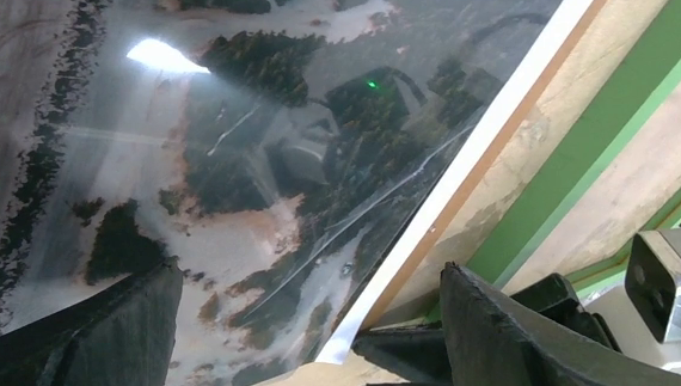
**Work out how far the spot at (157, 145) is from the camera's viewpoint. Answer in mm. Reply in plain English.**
The z-distance from the camera to the spot at (157, 145) is 120 mm.

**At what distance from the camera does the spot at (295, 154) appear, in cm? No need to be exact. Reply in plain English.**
The camera is separated from the spot at (295, 154) by 15 cm.

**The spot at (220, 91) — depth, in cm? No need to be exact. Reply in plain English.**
The distance between the lens and the spot at (220, 91) is 12 cm.

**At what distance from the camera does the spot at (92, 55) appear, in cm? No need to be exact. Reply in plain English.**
The range from the camera to the spot at (92, 55) is 10 cm.

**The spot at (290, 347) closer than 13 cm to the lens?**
no

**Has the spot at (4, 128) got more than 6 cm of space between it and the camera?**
yes

